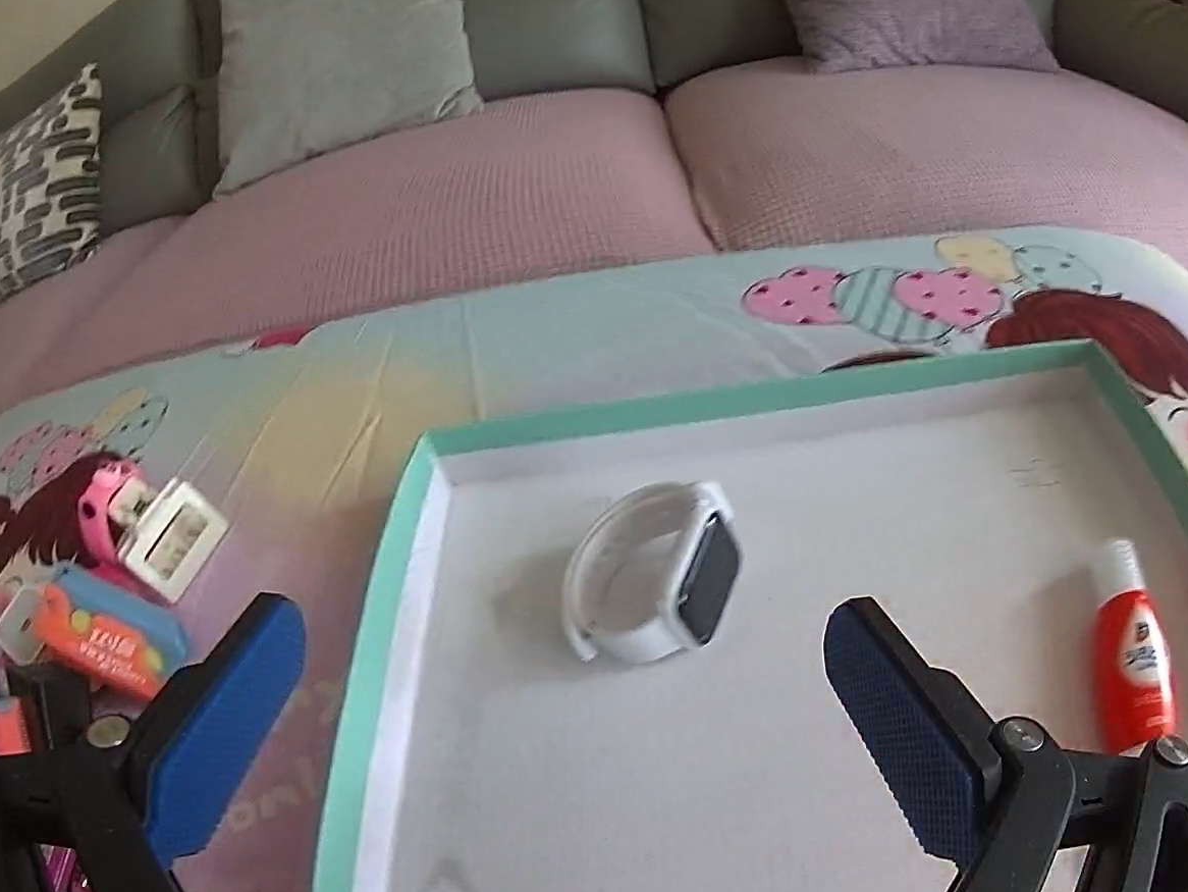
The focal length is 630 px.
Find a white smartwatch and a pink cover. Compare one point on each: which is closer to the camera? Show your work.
White smartwatch: at (656, 599), depth ≈ 16.9 cm
Pink cover: at (549, 187), depth ≈ 49.7 cm
Compare the depths: 16.9 < 49.7
Closer: white smartwatch
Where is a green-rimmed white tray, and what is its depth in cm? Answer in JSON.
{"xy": [396, 615], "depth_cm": 20.0}
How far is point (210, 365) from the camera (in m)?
0.40
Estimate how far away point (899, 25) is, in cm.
57.8
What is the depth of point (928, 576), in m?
0.18
